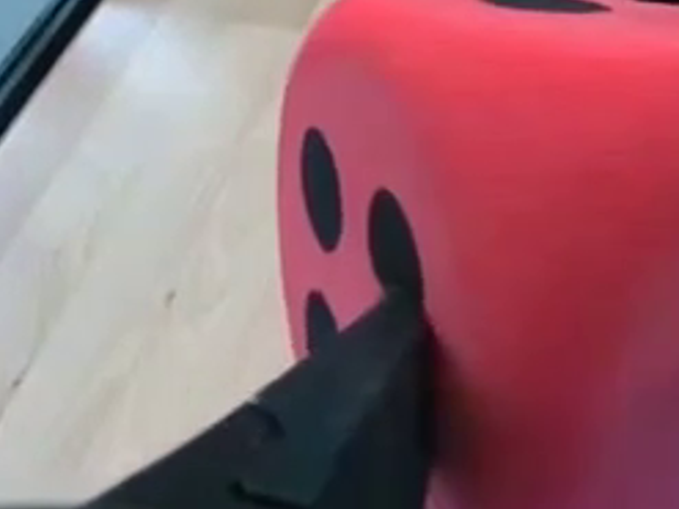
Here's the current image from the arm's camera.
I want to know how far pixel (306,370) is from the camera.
0.085 meters
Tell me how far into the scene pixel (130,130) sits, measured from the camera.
0.537 meters
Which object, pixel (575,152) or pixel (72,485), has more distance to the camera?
pixel (72,485)
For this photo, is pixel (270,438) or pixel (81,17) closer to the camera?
pixel (270,438)
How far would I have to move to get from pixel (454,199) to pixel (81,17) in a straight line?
0.558 meters
